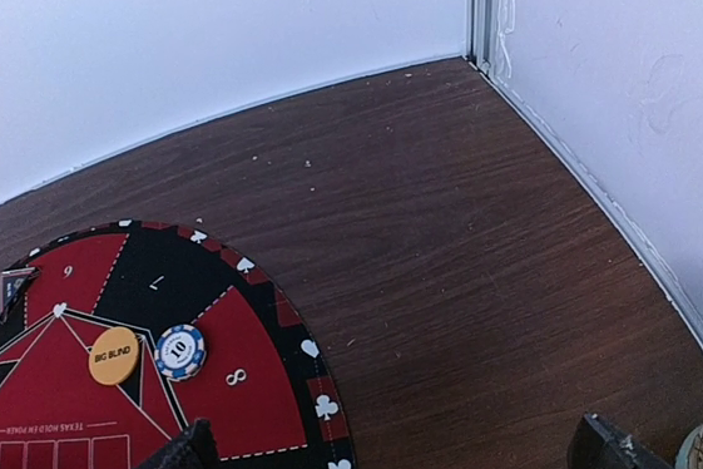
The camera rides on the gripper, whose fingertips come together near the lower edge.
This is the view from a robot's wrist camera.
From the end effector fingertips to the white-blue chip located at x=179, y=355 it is 222 mm.
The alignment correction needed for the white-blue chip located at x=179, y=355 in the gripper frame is 146 mm left and 98 mm down.
